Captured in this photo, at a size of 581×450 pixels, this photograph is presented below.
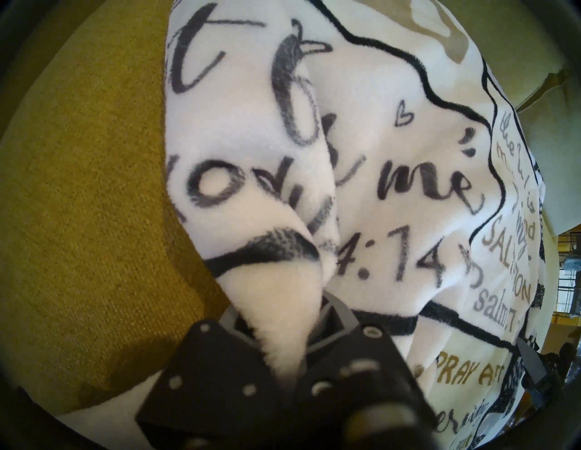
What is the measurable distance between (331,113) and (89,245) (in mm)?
155

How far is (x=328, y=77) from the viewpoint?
0.13m

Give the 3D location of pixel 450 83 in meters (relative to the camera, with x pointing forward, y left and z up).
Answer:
(0.161, -0.139, 0.124)

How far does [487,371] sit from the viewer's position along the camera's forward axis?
18.7 cm

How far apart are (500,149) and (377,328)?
0.26m

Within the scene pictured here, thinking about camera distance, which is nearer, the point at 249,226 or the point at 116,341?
the point at 249,226

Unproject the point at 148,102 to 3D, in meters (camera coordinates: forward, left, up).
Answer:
(0.115, 0.084, 0.073)

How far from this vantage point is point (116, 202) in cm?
10.7

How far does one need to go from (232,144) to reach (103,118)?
9.3cm

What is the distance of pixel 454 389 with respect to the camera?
0.547 feet

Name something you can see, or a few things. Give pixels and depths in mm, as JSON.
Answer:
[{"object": "blanket", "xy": [392, 157], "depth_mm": 136}]

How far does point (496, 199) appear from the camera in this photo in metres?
0.16

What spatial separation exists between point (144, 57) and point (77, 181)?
0.09 m

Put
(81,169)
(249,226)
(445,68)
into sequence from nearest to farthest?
(249,226) → (81,169) → (445,68)

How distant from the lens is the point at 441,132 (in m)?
0.15

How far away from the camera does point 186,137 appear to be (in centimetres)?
8.0

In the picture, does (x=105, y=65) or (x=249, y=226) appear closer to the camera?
(x=249, y=226)

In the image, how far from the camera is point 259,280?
0.258 ft
